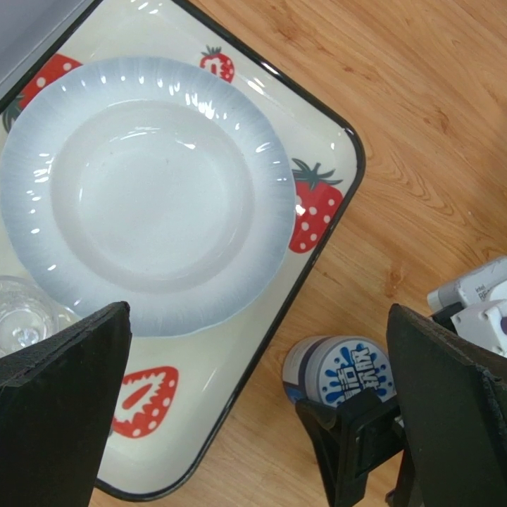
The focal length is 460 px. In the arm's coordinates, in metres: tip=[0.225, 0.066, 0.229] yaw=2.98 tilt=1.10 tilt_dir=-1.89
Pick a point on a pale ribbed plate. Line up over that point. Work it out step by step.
Pale ribbed plate: pixel (142, 201)
Where the gripper would land: (184, 333)
Offset right in the image ≈ -0.033 m
Offset up in the image ≈ 0.102 m
Image right, in the arm's axes = (cos(yaw), sin(yaw)) = (cos(2.98), sin(2.98)) = (-0.987, 0.161)
Image up, in the arm's axes = (-sin(yaw), cos(yaw)) = (-0.161, -0.987)
Move = offset right * image right + offset up * image up = -0.033 * (-0.987, 0.161) + 0.102 * (-0.161, -0.987) = (0.016, -0.106) m
Target = tip + move = (0.225, 0.066) + (0.016, -0.106) = (0.241, -0.040) m
Distance to move = sqrt(0.016^2 + (-0.106)^2) = 0.107 m
Lined up before the move (within 0.02 m)? 0.107 >= 0.02, so no
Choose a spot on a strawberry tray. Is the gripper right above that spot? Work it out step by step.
Strawberry tray: pixel (327, 148)
Where the gripper would land: (184, 333)
Offset right in the image ≈ 0.127 m
Offset up in the image ≈ 0.172 m
Image right, in the arm's axes = (cos(yaw), sin(yaw)) = (cos(2.98), sin(2.98)) = (-0.987, 0.161)
Image up, in the arm's axes = (-sin(yaw), cos(yaw)) = (-0.161, -0.987)
Move = offset right * image right + offset up * image up = 0.127 * (-0.987, 0.161) + 0.172 * (-0.161, -0.987) = (-0.153, -0.149) m
Target = tip + move = (0.225, 0.066) + (-0.153, -0.149) = (0.072, -0.083) m
Distance to move = sqrt((-0.153)^2 + (-0.149)^2) = 0.214 m
Lined up (within 0.02 m)? 0.214 >= 0.02, so no
